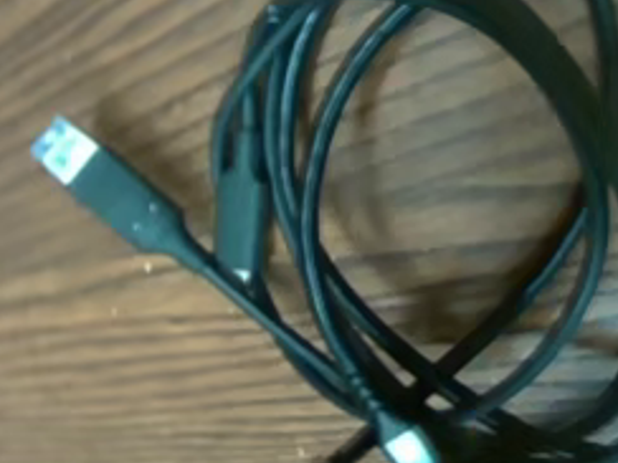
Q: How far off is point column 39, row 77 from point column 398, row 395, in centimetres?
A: I'd say 12.6 centimetres.
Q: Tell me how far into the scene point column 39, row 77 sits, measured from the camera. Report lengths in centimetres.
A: It's 22.3 centimetres away.
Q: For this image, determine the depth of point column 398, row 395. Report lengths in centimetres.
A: 18.2 centimetres, roughly.
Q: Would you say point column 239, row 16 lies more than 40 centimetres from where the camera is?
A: no
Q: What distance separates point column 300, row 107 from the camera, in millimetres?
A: It's 192 millimetres away.
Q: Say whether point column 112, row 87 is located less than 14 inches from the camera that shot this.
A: yes
